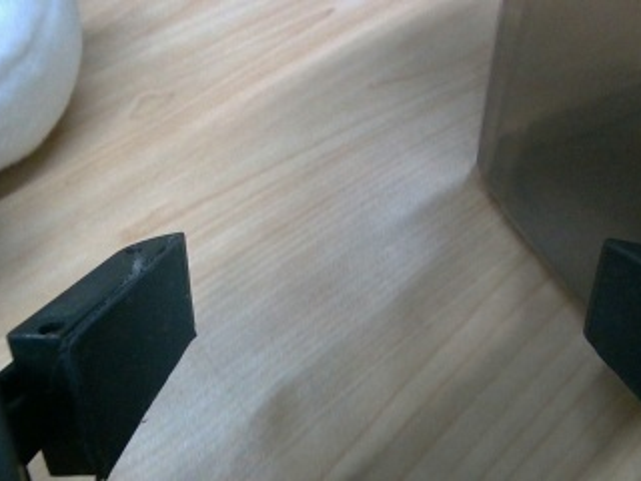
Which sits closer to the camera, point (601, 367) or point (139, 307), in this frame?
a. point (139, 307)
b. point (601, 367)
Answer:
a.
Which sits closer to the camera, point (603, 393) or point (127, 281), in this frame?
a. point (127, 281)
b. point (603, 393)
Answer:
a.
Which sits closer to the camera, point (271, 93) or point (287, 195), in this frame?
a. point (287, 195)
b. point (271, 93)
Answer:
a.
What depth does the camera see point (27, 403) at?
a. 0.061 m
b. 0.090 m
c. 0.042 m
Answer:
a.
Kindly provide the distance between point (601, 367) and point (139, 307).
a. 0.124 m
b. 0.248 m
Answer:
a.
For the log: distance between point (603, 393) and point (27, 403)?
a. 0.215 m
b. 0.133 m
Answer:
b.
